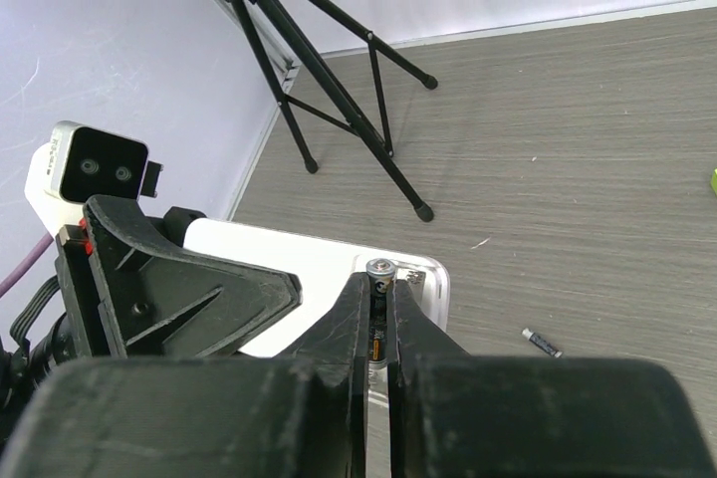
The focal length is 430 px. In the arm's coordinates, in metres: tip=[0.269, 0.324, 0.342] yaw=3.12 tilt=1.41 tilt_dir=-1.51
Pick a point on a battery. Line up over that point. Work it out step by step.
Battery: at (381, 268)
Where the gripper would land: (541, 410)
Offset right in the picture ≈ 0.006 m, ignoring height (the point only appears left of the landing spot because of the viewpoint)
Offset up in the picture ≈ 0.002 m
Picture right, in the arm's axes = (cos(yaw), sin(yaw)) = (cos(3.12), sin(3.12)) = (-1.000, 0.022)
Picture up, in the arm's axes = (-sin(yaw), cos(yaw)) = (-0.022, -1.000)
Move = offset right × picture right + offset up × picture up = 0.006 × (-1.000, 0.022) + 0.002 × (-0.022, -1.000) = (-0.006, -0.002) m
New position = tip + move = (0.269, 0.324) + (-0.006, -0.002) = (0.263, 0.322) m
Distance to move = √((-0.006)² + (-0.002)²) = 0.006 m
Lined up to begin with (within 0.02 m)? 0.006 < 0.02, so yes
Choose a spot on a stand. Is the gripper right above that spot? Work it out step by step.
Stand: at (358, 124)
Where the gripper would land: (541, 410)
Offset right in the picture ≈ -0.120 m
Offset up in the picture ≈ 0.275 m
Picture right, in the arm's axes = (cos(yaw), sin(yaw)) = (cos(3.12), sin(3.12)) = (-1.000, 0.022)
Picture up, in the arm's axes = (-sin(yaw), cos(yaw)) = (-0.022, -1.000)
Move = offset right × picture right + offset up × picture up = -0.120 × (-1.000, 0.022) + 0.275 × (-0.022, -1.000) = (0.114, -0.278) m
New position = tip + move = (0.269, 0.324) + (0.114, -0.278) = (0.383, 0.046) m
Distance to move = √(0.114² + (-0.278)²) = 0.300 m
Lined up (within 0.02 m)? 0.300 ≥ 0.02, so no
